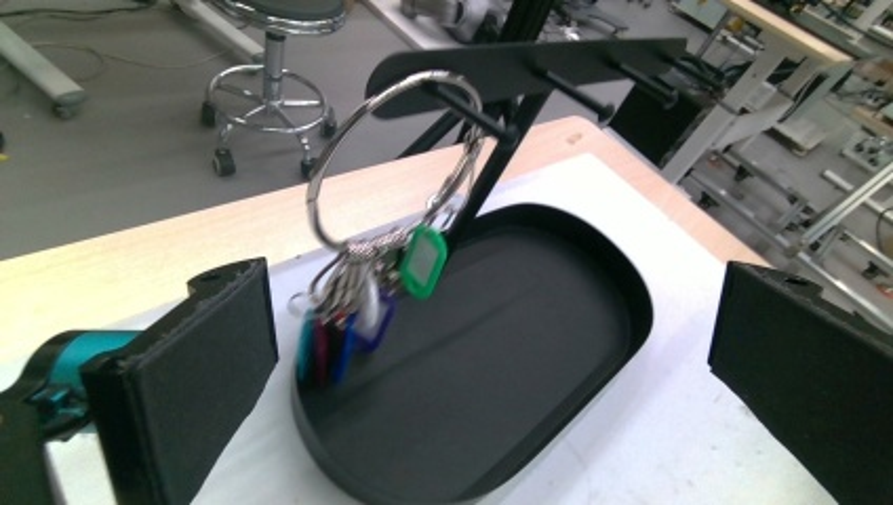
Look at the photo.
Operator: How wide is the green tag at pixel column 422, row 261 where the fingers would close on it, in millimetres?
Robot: 19
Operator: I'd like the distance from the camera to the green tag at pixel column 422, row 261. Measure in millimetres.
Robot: 225
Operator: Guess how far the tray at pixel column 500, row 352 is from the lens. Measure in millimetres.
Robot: 321
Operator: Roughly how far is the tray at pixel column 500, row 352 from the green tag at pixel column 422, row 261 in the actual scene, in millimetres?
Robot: 127
